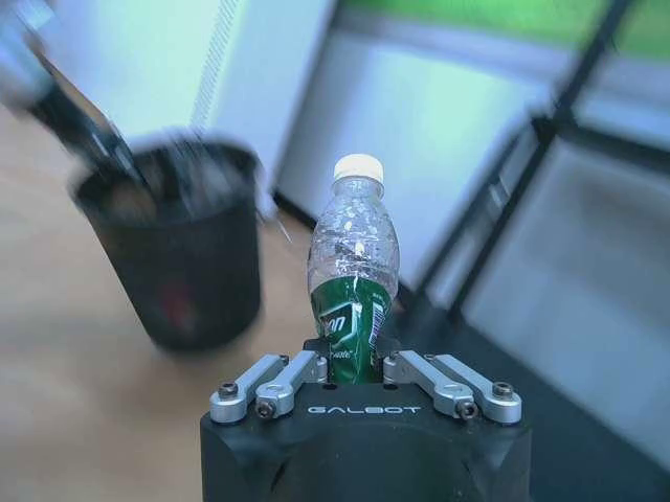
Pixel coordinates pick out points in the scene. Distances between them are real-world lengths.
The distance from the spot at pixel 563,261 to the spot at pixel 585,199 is 5.6 inches.
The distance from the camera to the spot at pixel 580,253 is 34.6 inches.
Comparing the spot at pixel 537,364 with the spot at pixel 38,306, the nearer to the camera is the spot at pixel 38,306.
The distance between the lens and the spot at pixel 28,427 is 21.1 inches.
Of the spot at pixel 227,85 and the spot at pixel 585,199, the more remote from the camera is the spot at pixel 227,85.
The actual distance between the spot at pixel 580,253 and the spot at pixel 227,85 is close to 36.4 inches.
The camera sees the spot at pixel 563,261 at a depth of 35.6 inches.
